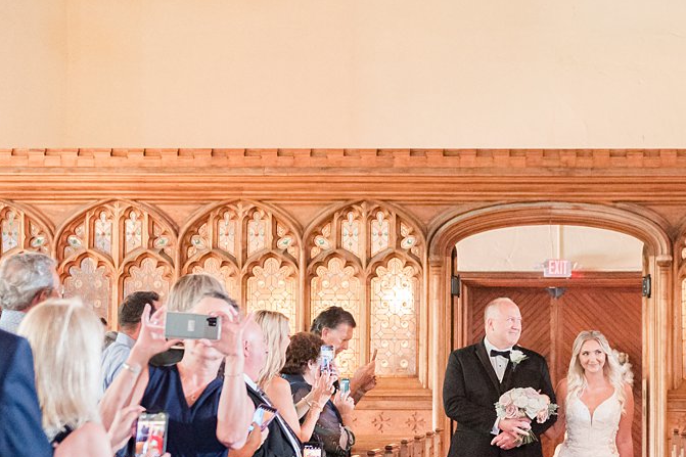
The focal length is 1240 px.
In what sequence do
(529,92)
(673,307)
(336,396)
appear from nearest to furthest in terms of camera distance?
(336,396) < (673,307) < (529,92)

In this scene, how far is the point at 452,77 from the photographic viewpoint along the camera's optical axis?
14019 mm

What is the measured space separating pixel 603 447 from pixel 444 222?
502 cm

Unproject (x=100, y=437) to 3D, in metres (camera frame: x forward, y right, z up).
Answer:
(2.96, -0.56, -0.49)

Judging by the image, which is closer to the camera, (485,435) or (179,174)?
(485,435)

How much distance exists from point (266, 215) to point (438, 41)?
11.8 feet

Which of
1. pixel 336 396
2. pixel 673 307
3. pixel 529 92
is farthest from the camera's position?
pixel 529 92

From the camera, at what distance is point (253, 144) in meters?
14.2

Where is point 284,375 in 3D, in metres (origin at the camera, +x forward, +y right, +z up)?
(6.14, -0.28, -0.73)

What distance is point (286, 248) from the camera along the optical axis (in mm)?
11587

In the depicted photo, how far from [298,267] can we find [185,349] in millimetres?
7538

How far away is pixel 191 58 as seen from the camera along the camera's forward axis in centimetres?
1451

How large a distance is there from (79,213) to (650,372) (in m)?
5.48

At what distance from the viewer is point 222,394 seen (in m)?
3.86

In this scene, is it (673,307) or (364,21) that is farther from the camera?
(364,21)

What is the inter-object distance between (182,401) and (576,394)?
3204 mm

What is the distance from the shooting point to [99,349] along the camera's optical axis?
3.07 m

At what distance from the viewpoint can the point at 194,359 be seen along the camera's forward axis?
3996 millimetres

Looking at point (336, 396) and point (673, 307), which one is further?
point (673, 307)

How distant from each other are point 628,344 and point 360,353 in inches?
172

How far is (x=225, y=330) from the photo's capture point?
382cm

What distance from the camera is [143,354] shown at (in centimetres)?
373

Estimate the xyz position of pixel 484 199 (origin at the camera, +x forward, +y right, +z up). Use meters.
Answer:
(11.35, 1.29, 0.27)
